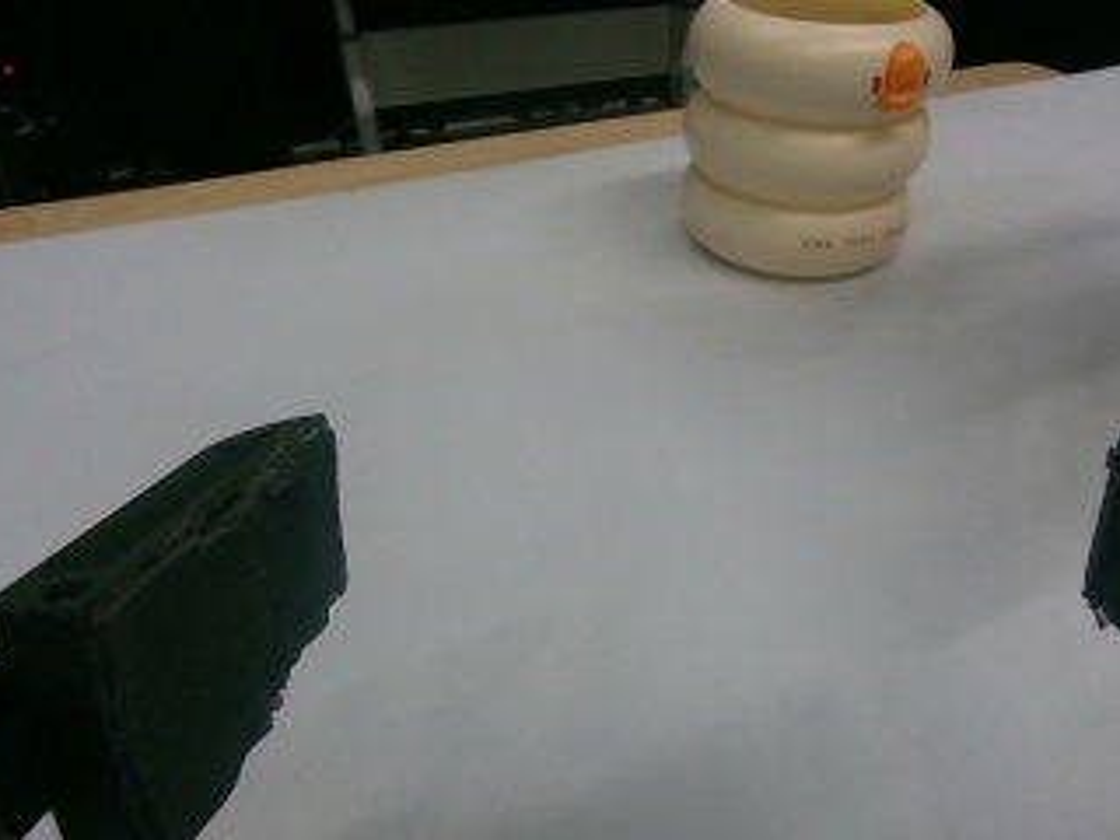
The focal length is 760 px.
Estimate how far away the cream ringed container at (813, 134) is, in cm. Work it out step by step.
Actual size ~ 9.5 cm
Opposite edges: (687, 140), (929, 140)
Size in pixels = 929 - 687 = 242 px
Distance from the camera = focal length * actual size / size in pixels = 760 * 9.5 / 242 = 29.8 cm
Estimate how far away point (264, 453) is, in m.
0.076
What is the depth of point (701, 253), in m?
0.340
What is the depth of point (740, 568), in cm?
20.5
